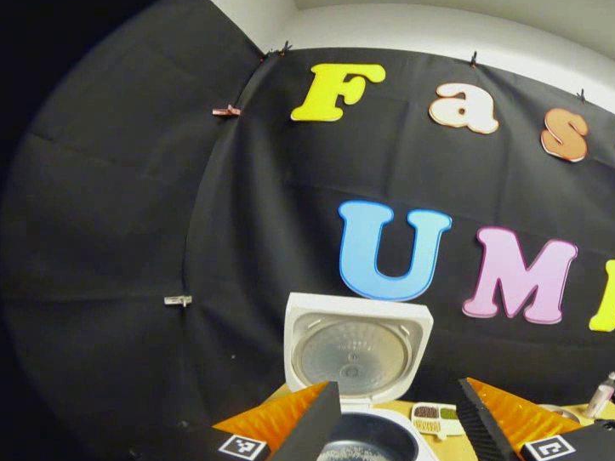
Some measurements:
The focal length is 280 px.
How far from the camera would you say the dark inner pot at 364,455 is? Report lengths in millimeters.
Roughly 348 mm.
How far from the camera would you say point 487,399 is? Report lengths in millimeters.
Roughly 86 mm.
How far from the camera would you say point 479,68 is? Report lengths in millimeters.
Roughly 703 mm.
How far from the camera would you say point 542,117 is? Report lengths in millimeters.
Roughly 587 mm.
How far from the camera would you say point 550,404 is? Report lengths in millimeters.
Roughly 453 mm.
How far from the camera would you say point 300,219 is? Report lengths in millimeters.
Roughly 840 mm.
